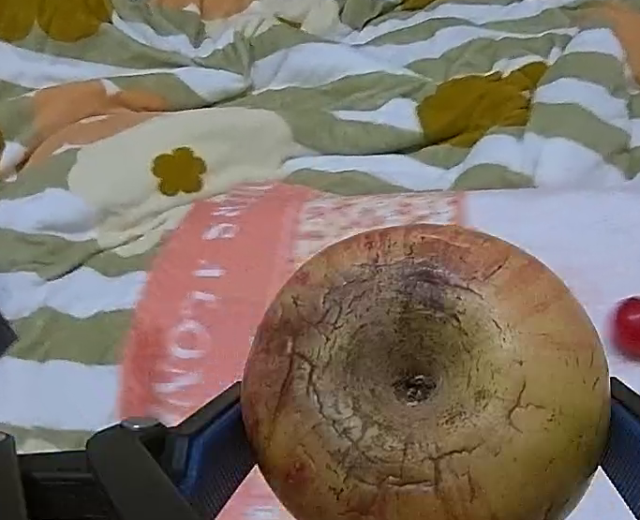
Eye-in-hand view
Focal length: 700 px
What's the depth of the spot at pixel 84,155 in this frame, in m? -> 0.849 metres.
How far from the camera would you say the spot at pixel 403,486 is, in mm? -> 107 millimetres.
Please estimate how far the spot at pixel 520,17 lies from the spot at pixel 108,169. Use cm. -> 69.5 centimetres.
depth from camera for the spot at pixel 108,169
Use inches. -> 32.5 inches.
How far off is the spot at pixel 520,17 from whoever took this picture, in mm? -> 1070 millimetres.
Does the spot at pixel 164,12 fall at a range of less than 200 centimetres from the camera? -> Yes.
